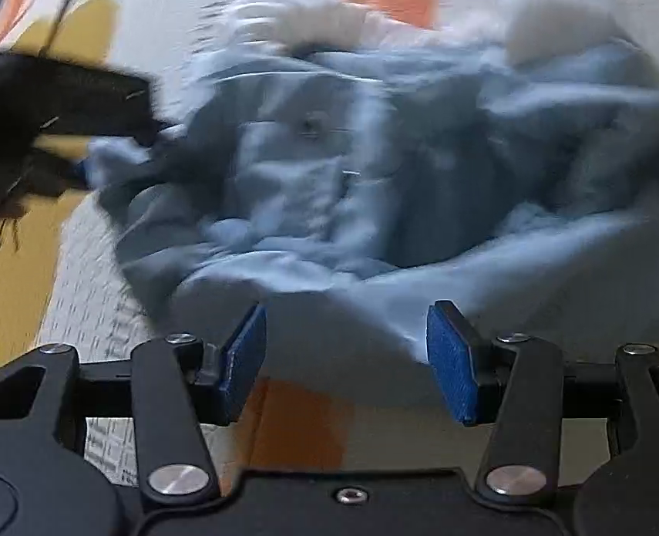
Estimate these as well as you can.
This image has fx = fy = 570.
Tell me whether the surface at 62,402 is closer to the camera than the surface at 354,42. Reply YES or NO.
YES
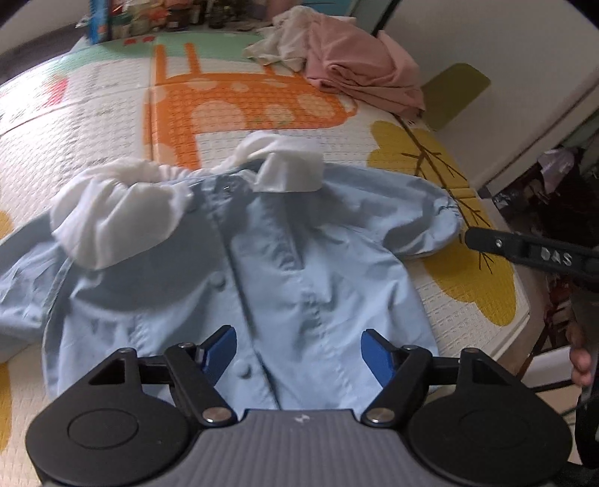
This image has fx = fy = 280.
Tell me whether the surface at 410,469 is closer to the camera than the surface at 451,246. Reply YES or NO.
YES
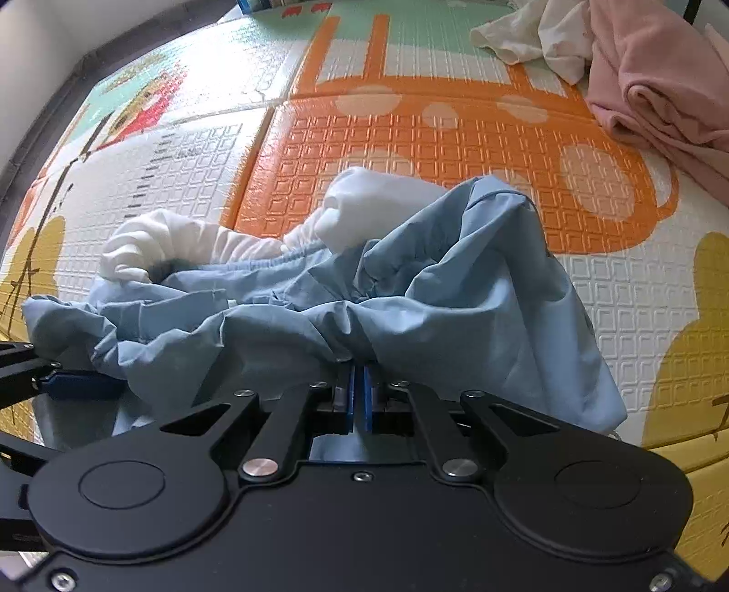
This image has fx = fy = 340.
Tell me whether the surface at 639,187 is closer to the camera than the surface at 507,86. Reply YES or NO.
YES
